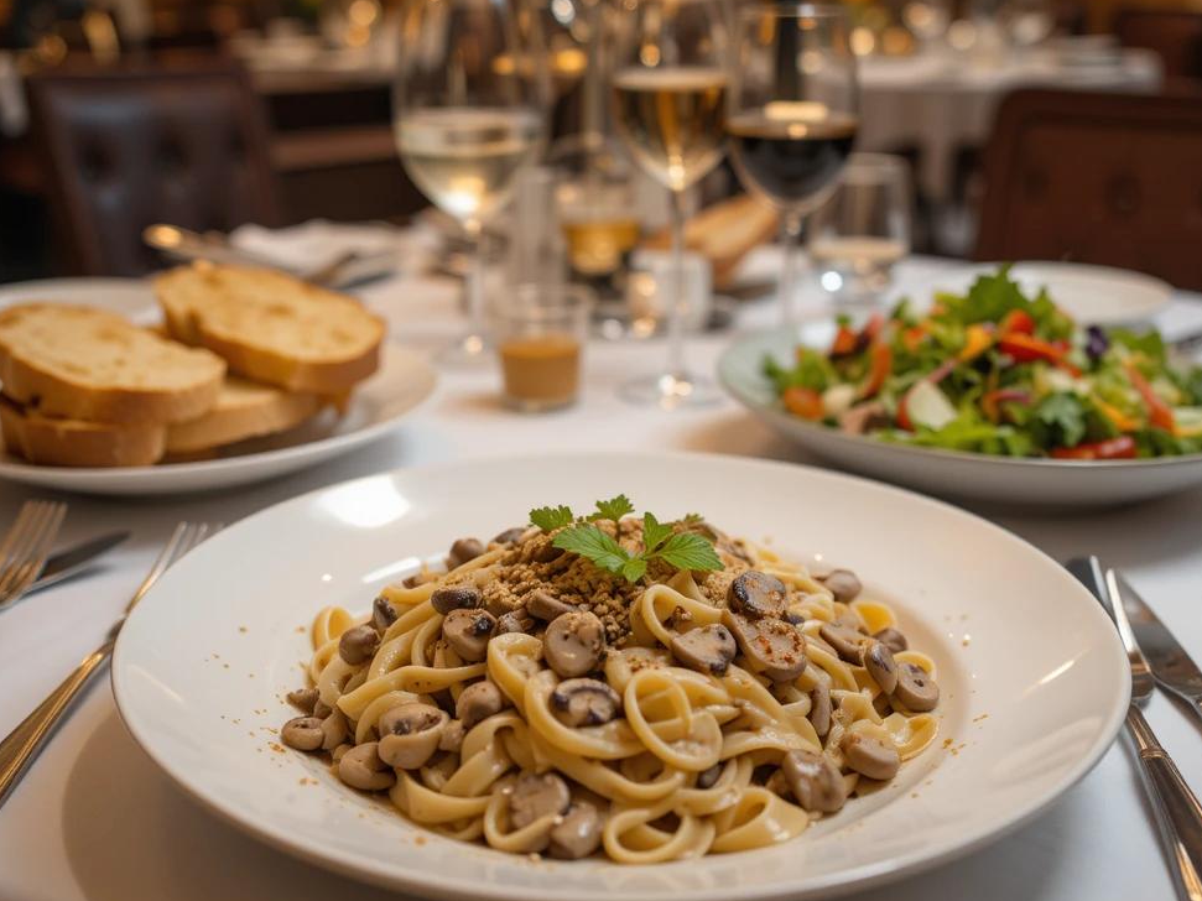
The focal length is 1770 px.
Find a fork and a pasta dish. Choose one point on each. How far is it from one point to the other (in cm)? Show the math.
Fork: at (1176, 801), depth ≈ 50.9 cm
Pasta dish: at (615, 691), depth ≈ 52.3 cm
Difference across the image ≈ 16.3 cm
Depth difference = 52.3 - 50.9 = 1.4 cm
Total distance = √(difference across the image² + depth difference²) = √(16.3² + 1.4²) = 16.4 cm
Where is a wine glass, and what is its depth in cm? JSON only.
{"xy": [671, 128], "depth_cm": 87.7}
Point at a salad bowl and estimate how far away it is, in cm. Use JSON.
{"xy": [992, 469], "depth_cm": 68.5}
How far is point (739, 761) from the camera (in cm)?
52.1
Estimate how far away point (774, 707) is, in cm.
52.9
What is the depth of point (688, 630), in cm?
54.5
